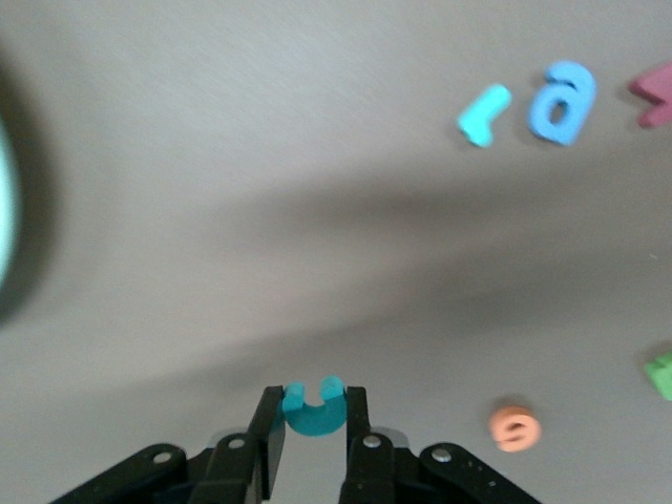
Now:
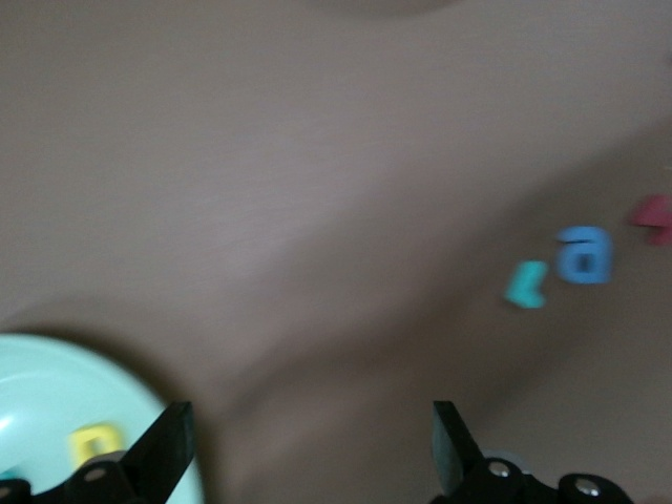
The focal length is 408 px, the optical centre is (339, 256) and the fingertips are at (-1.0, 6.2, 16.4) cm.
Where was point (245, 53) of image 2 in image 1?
out of view
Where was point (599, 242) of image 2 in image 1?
[584, 91]
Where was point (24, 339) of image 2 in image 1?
out of view
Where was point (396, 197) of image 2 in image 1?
out of view
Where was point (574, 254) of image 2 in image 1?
[552, 98]
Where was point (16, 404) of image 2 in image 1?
out of view
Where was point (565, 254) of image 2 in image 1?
[543, 95]
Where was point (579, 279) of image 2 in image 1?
[541, 130]
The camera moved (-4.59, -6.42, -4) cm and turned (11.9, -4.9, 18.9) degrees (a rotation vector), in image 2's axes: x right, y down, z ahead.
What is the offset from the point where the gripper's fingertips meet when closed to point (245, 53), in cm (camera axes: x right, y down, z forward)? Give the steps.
In image 1: out of view, so can't triangulate
Estimated depth ≈ 22.5 cm
Right of the camera = (x - centre x) * depth / focal length = (245 - 339) * 22.5 / 408 = -5.2 cm
Down from the camera = (y - centre y) * depth / focal length = (53 - 256) * 22.5 / 408 = -11.2 cm
From the fingertips = (right, down, depth) - fingertips = (-5.2, -11.2, 22.5) - (-1.0, 6.2, 16.4) = (-4.2, -17.4, 6.1) cm
Between the fingers? no
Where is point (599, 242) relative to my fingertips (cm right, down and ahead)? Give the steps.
In image 1: (584, 91)
Lens distortion: small
With the camera's turn undone = (584, 91) rotated by (-11.9, 4.9, -18.9) degrees = (559, 104)
Parallax in y = 104 - 242 = -138 px
Pixels from centre = 104 - 256 = -152 px
Depth = (focal length * move down - pixels from centre * move ahead) / parallax = (408 * (-6.42) - (-152) * (-4)) / (-138) = (-2619.36 - 608) / (-138) = -3227.36 / (-138) = 23.4 cm
Right of the camera ≈ 15.1 cm
Down from the camera ≈ -0.9 cm
From the fingertips = (right, down, depth) - fingertips = (15.1, -0.9, 23.4) - (-1.0, 6.2, 16.4) = (16.1, -7.1, 7.0) cm
Between the fingers? no
